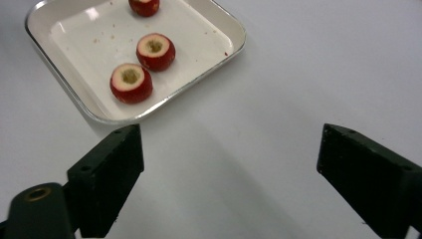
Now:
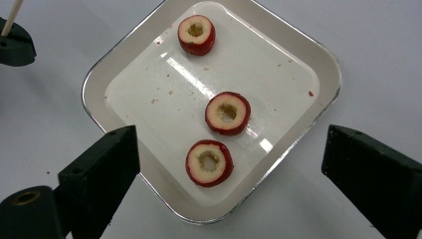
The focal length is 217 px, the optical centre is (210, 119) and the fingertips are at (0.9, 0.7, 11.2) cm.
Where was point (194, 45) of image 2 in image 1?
[139, 2]
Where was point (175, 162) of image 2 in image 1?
[102, 85]
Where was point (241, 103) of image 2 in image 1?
[166, 40]
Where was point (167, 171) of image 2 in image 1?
[91, 89]
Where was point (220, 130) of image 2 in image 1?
[146, 60]
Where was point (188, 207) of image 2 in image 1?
[98, 112]
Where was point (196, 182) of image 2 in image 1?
[115, 91]
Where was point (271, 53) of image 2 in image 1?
[201, 24]
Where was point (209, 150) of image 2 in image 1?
[133, 68]
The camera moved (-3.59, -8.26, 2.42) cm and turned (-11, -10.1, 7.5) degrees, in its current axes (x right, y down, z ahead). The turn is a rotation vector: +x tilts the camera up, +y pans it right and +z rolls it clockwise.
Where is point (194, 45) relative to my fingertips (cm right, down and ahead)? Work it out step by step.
Match in image 1: (139, 2)
Lens distortion: small
Corrected for the turn = (139, 2) rotated by (11, 10.1, -7.5) degrees = (155, -41)
Shift in y = -41 − 45 = -86 px
Pixels from centre = -41 − 119 = -160 px
Depth = (focal length × move down − pixels from centre × move ahead) ÷ shift = (217 × (-8.26) − (-160) × 2.42) ÷ (-86) = (-1792.42 − (-387.2)) ÷ (-86) = -1405.22 ÷ (-86) = 16.3 cm
Right of the camera = (x − centre x) × depth ÷ focal length = (194 − 210) × 16.3 ÷ 217 = -1.2 cm
Down from the camera = (y − centre y) × depth ÷ focal length = (45 − 119) × 16.3 ÷ 217 = -5.6 cm
From the fingertips = (right, down, depth) − fingertips = (-1.2, -5.6, 16.3) − (0.9, 0.7, 11.2) = (-2.1, -6.3, 5.1) cm
Would the fingertips close on that exact spot? no
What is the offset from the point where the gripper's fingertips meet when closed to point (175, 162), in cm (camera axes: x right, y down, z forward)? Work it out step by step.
Match in image 1: (102, 85)
Lens distortion: small
Corrected for the turn = (102, 85) rotated by (11, 10.1, -7.5) degrees = (137, 56)
Shift in y = 56 − 162 = -106 px
Pixels from centre = 56 − 119 = -63 px
Depth = (focal length × move down − pixels from centre × move ahead) ÷ shift = (217 × (-8.26) − (-63) × 2.42) ÷ (-106) = (-1792.42 − (-152.46)) ÷ (-106) = -1639.96 ÷ (-106) = 15.5 cm
Right of the camera = (x − centre x) × depth ÷ focal length = (175 − 210) × 15.5 ÷ 217 = -2.5 cm
Down from the camera = (y − centre y) × depth ÷ focal length = (162 − 119) × 15.5 ÷ 217 = 3.1 cm
From the fingertips = (right, down, depth) − fingertips = (-2.5, 3.1, 15.5) − (0.9, 0.7, 11.2) = (-3.4, 2.4, 4.3) cm
Would the fingertips close on that exact spot? no
